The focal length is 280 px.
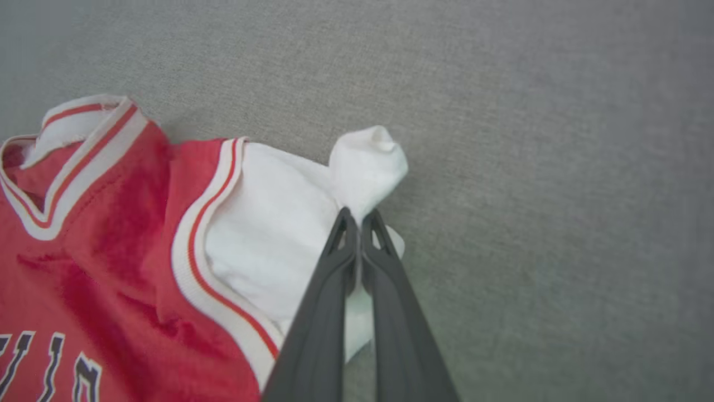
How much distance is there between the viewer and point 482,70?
14.9cm

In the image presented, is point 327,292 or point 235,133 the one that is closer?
point 327,292

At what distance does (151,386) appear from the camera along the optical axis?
115 millimetres

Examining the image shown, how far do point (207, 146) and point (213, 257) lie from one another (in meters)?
0.064

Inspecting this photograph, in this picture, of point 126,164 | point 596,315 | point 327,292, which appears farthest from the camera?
point 126,164

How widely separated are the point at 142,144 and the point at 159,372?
11.4cm

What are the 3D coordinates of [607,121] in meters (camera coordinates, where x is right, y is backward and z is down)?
(0.125, -0.130, -0.038)

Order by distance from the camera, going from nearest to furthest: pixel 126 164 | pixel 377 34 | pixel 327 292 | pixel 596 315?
pixel 327 292 < pixel 596 315 < pixel 126 164 < pixel 377 34

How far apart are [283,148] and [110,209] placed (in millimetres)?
90

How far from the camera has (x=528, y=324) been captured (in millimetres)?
109

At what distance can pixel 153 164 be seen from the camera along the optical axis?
145 mm

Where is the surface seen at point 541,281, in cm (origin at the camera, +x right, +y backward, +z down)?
(7.9, -11.3, 3.5)

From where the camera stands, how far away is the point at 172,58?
0.193 metres

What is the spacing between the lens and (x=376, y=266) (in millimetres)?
74

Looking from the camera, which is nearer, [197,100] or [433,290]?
[433,290]

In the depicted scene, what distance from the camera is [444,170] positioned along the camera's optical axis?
0.439 ft

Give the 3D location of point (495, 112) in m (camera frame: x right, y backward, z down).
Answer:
(0.073, -0.139, -0.044)

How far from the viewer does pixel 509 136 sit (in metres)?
0.134

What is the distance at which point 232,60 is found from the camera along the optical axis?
181 mm

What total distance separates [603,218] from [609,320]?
43 mm

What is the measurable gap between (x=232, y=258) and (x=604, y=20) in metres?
0.246

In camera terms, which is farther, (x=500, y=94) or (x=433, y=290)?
(x=500, y=94)

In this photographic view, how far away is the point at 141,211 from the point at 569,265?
0.205 m
